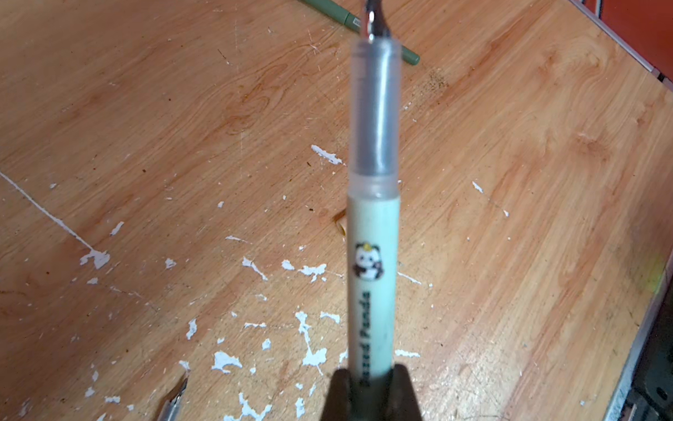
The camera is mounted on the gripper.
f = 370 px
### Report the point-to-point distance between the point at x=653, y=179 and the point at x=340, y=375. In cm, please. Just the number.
44

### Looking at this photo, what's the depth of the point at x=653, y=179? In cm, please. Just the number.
37

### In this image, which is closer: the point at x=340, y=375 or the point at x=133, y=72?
point at x=340, y=375

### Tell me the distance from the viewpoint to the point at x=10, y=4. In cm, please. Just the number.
31

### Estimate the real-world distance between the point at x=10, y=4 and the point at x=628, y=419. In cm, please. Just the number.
59

